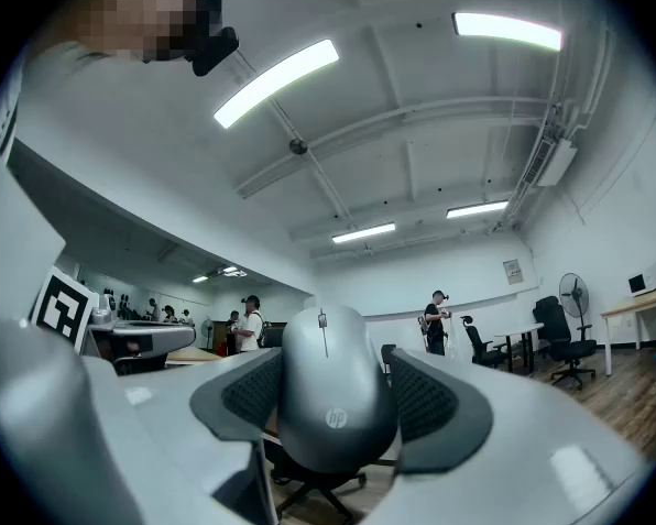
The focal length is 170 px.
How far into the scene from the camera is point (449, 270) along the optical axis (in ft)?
11.67

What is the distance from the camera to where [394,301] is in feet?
13.01

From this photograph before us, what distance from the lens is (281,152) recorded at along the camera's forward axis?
91.27 inches

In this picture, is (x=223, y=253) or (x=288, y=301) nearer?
(x=223, y=253)

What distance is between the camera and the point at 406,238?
3812 millimetres

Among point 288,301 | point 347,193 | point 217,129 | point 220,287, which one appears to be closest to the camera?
point 217,129

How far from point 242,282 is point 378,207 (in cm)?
585.9

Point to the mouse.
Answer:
[329,400]

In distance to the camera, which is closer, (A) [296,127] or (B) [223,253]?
(A) [296,127]

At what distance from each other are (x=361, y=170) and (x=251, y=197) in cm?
215.6

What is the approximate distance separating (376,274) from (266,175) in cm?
347.4

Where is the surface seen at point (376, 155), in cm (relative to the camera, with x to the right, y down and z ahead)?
(76.6, -171.0, 233.6)

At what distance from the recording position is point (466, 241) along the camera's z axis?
11.596 feet

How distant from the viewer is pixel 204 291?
5935mm

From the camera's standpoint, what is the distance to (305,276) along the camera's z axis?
446.9 cm

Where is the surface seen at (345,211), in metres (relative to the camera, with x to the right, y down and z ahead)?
(0.360, -1.086, 3.467)

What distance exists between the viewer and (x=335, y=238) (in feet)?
10.81

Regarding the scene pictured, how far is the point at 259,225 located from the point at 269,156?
4.375 ft
